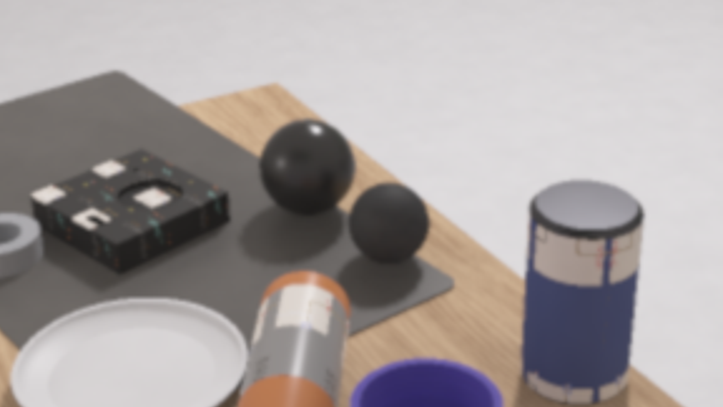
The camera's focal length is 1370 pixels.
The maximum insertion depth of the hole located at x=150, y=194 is 0.5 cm.
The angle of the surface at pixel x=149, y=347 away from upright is 90°.
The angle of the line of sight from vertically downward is 61°.
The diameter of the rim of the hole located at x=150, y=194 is 4.7 cm.
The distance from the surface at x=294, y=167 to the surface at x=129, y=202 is 12.6 cm.
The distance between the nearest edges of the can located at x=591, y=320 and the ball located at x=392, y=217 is 11.6 cm.
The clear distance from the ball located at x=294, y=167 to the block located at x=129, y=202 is 2.5 cm.
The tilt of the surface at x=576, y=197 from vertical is 90°.
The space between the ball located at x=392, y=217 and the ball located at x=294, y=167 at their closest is 2.8 cm.
